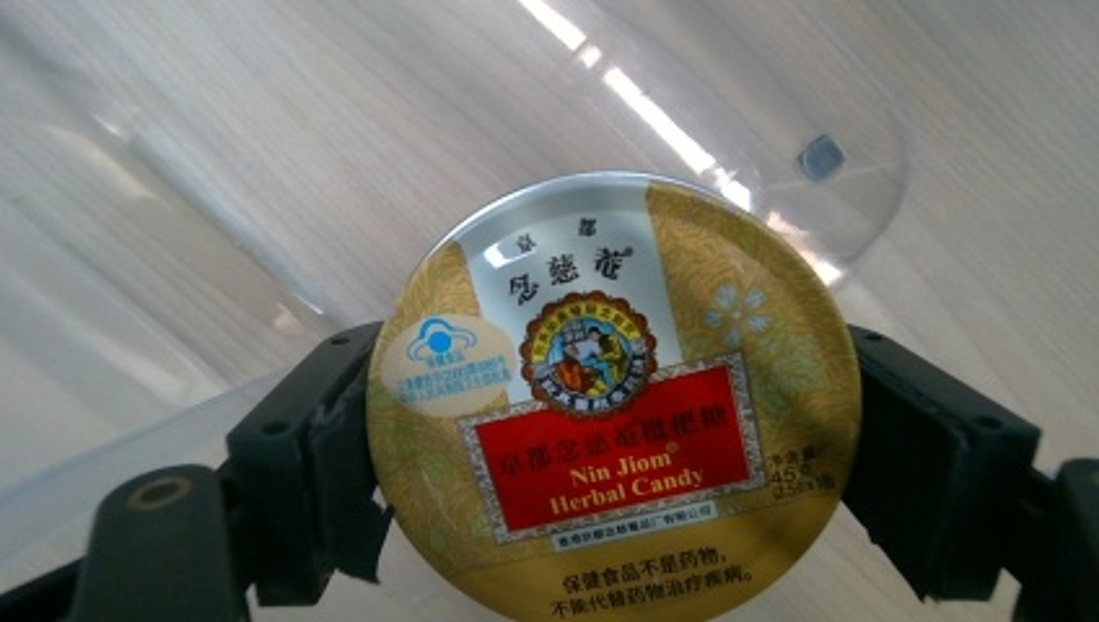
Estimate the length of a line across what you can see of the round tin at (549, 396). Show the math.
Actual span: about 6.0 cm
Endpoints: (369, 396), (859, 396)
Apparent span = 859 - 369 = 490 px
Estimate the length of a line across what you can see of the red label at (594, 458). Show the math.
Actual span: about 3.1 cm
Endpoints: (493, 483), (740, 424)
Apparent span = sqrt((740 - 493)^2 + (483 - 424)^2) = 254 px
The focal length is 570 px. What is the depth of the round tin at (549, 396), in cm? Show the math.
Distance = focal length * actual span / apparent span = 570 * 6.0 / 490 = 7.0 cm
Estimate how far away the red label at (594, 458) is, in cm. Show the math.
Distance = focal length * actual span / apparent span = 570 * 3.1 / 254 = 7.0 cm
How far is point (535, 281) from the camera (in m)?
0.065
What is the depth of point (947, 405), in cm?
6.3
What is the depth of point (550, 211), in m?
0.063
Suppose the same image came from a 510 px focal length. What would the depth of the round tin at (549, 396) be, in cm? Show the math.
Distance = focal length * actual span / apparent span = 510 * 6.0 / 490 = 6.2 cm
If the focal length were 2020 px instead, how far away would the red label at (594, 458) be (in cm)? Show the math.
Distance = focal length * actual span / apparent span = 2020 * 3.1 / 254 = 24.7 cm
